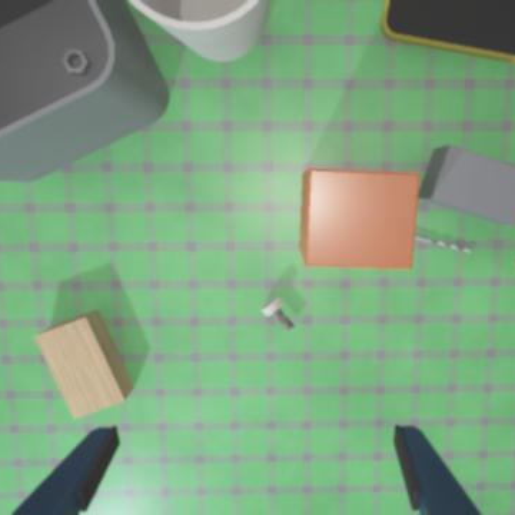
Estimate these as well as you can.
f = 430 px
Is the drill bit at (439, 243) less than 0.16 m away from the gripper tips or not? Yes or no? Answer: no
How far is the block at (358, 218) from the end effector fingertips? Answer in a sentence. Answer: The distance from the fingertips to the block at (358, 218) is 0.129 m.
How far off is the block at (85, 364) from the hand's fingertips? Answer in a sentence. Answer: The gap from the gripper tips to the block at (85, 364) is around 0.212 m.
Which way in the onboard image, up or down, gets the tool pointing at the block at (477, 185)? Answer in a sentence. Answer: In my own camera frame, to point at the block at (477, 185) I have to go up.
